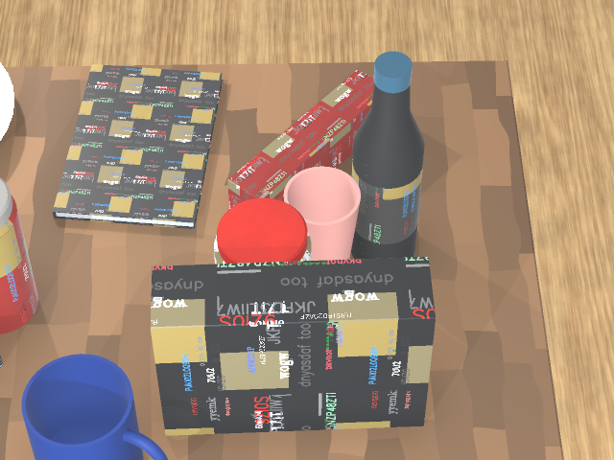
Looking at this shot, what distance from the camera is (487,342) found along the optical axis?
1.31 metres

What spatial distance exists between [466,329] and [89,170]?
1.264 feet

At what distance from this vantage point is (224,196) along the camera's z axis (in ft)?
4.64

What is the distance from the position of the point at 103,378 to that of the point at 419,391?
25.3cm

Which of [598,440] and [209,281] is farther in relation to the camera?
[598,440]

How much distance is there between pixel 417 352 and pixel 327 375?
0.07m

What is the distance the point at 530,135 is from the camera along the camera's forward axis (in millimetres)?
2684

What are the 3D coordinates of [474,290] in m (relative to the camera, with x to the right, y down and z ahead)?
(0.149, 0.054, 1.346)

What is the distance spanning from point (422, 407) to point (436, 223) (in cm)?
22.1

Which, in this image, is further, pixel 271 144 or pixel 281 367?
pixel 271 144

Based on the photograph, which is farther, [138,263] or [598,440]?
[598,440]

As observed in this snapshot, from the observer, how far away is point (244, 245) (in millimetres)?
1197

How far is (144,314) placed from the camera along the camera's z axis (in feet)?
4.37

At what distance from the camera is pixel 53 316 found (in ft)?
4.36

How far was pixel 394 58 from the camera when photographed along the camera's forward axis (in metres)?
1.20

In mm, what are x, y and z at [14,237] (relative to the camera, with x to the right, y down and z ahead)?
(-239, 6, 1239)

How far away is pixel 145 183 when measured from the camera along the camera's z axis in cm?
141.3

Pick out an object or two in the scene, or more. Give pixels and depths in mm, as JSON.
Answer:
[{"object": "cup", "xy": [326, 205], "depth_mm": 1327}]
